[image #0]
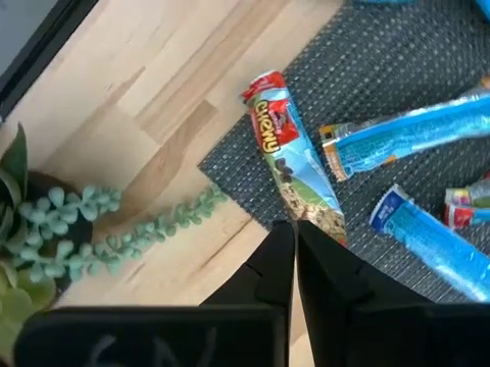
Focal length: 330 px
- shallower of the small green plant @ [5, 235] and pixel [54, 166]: The small green plant @ [5, 235].
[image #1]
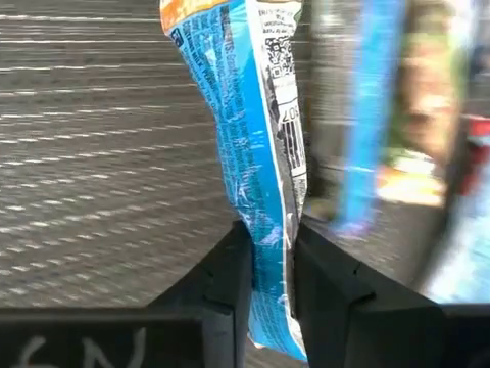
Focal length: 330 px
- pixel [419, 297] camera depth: 6.3 cm.
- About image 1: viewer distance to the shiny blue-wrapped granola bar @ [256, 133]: 7.9 cm.
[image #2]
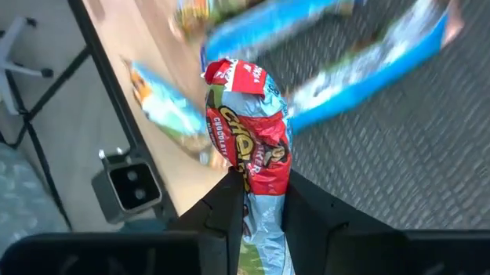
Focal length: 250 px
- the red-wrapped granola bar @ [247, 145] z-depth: 9.0 cm.
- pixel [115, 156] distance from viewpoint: 23.4 cm.
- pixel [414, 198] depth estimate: 16.7 cm.
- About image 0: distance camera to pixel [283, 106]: 21.3 cm.
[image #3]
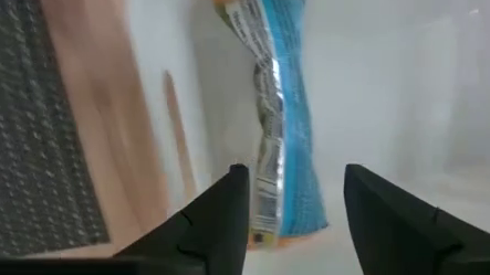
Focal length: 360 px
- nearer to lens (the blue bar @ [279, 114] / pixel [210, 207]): Pixel [210, 207].
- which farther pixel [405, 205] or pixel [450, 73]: Pixel [450, 73].
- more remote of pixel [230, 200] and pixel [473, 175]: Pixel [473, 175].
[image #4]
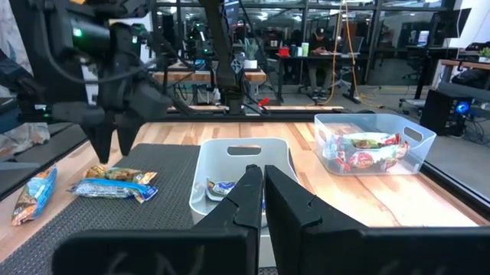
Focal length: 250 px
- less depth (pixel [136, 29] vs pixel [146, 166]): Pixel [136, 29].
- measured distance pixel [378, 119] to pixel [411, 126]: 7.7 cm.
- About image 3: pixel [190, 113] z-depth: 18.8 cm.
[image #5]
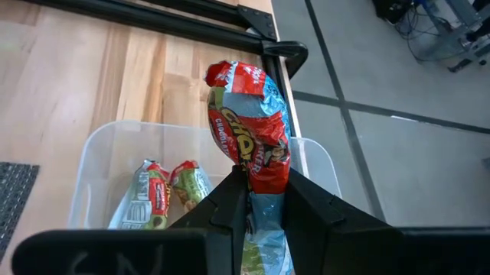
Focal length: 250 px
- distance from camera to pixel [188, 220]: 6.2 cm.
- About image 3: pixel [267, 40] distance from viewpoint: 15.5 cm.
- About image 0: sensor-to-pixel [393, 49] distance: 21.7 cm.
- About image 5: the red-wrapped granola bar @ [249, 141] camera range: 8.9 cm.
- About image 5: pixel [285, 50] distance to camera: 36.6 cm.
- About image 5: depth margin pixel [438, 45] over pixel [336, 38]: 35.6 cm.
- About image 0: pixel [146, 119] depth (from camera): 24.3 cm.
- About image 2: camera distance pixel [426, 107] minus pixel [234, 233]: 9.0 cm.
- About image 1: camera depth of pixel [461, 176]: 17.9 cm.
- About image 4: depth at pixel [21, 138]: 255.1 cm.
